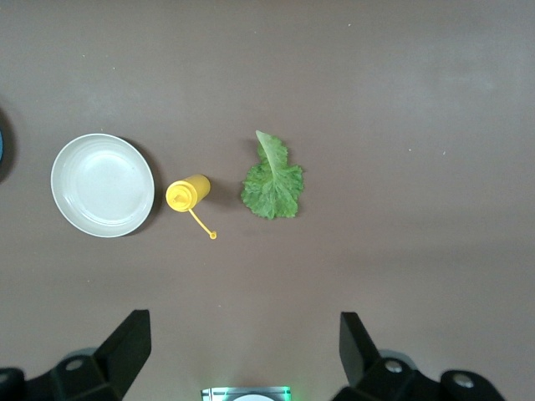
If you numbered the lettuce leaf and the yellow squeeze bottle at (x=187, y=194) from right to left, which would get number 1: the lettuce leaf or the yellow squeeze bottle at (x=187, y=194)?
The lettuce leaf.

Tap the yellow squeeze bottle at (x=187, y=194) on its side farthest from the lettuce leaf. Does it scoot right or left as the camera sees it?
Right.

